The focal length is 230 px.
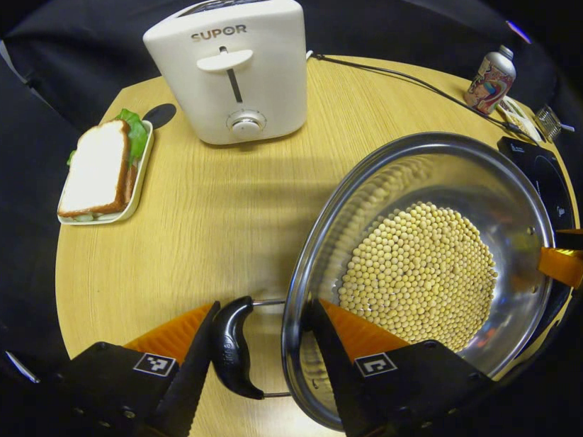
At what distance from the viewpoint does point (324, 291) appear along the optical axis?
15.9 cm

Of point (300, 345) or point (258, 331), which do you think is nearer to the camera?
point (300, 345)

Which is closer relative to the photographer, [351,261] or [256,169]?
[351,261]

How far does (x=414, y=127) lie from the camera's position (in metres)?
0.235

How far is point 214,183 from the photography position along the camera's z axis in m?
0.210

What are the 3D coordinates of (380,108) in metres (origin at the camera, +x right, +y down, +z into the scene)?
(0.120, -0.161, 0.247)

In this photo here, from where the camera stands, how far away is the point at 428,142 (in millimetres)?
133

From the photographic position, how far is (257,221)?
19.6 cm

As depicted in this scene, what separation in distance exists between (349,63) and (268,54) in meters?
0.262

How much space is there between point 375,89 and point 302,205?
0.236 m

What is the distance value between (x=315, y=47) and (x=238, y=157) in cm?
32.9

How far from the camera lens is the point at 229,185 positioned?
0.685ft

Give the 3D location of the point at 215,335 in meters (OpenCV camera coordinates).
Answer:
(-0.040, 0.073, 0.104)

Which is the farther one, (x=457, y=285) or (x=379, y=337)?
(x=457, y=285)

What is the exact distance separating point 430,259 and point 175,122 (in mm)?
339

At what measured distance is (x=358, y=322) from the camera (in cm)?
11.0

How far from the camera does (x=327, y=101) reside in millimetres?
250

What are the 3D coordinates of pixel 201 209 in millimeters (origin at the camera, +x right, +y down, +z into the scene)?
(-84, -9, 200)

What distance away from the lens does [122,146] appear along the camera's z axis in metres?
0.182

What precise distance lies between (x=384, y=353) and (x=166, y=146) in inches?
11.58

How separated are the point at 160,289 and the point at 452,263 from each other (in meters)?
0.271

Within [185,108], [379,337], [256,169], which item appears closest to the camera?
[379,337]

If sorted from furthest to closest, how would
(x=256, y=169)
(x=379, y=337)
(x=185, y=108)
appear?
(x=256, y=169), (x=185, y=108), (x=379, y=337)
